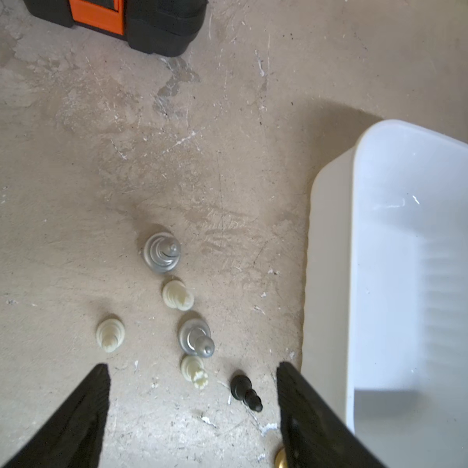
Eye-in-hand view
Horizontal direction for moving the white rounded plastic storage box located at (x=413, y=364) to the black pawn? (left/right)
Answer:
Left.
which vertical way in the frame should the gripper move to stay clear of the black pawn?
Answer:
Up.
